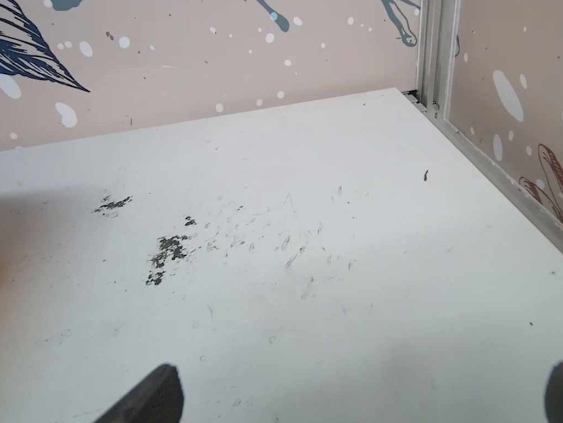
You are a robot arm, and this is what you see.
Q: Answer this for the image: the point at (9, 213) closer to the camera than the point at (557, 144)? (yes/no)
A: no
Q: Answer this for the image: the point at (333, 366) closer to the camera than the point at (97, 285)? (yes/no)
A: yes
Q: Estimate the camera's range to the point at (247, 336). [m]
A: 0.246
Q: What's the camera depth reading for the point at (275, 362), in m?
A: 0.230
Q: Quick check: how far is the point at (557, 144) from the point at (333, 366), in m?
A: 0.273
